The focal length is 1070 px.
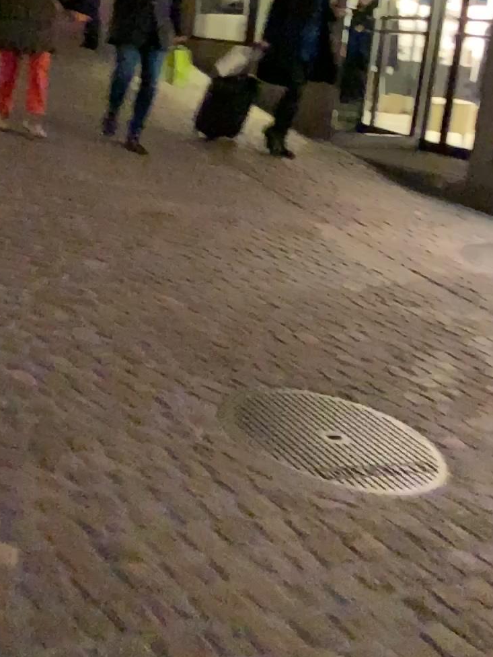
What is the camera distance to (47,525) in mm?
2385

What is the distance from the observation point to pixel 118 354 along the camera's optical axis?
3.52 m

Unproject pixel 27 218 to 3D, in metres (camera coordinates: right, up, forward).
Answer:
(-1.01, 0.51, 4.84)

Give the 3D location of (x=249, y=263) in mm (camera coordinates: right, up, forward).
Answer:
(12, 304, 4961)

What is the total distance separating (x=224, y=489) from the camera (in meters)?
2.78

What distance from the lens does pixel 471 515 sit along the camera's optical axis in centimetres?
301

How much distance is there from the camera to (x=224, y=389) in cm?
345

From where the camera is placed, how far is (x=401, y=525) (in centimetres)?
284

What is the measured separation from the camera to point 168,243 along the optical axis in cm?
496

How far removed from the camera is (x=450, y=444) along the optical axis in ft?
11.4

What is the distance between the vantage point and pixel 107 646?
2.03m
